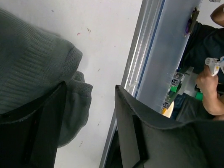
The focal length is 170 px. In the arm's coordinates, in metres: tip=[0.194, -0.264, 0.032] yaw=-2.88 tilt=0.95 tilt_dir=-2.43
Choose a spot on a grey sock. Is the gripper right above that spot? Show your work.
Grey sock: pixel (9, 67)
Going straight down, the gripper lands at: (86, 85)
Offset right in the image: about -0.056 m
Offset up in the image: about 0.039 m
Image right, in the arm's axes = (cos(yaw), sin(yaw)) = (cos(-2.88), sin(-2.88)) = (-0.966, -0.259)
Image up, in the arm's axes = (-sin(yaw), cos(yaw)) = (0.259, -0.966)
Move = offset right * image right + offset up * image up = -0.056 * (-0.966, -0.259) + 0.039 * (0.259, -0.966) = (0.064, -0.023) m
New position = tip + move = (0.194, -0.264) + (0.064, -0.023) = (0.258, -0.287) m
Distance to move = sqrt(0.064^2 + (-0.023)^2) = 0.068 m
Lined up (within 0.02 m)? 0.068 >= 0.02, so no
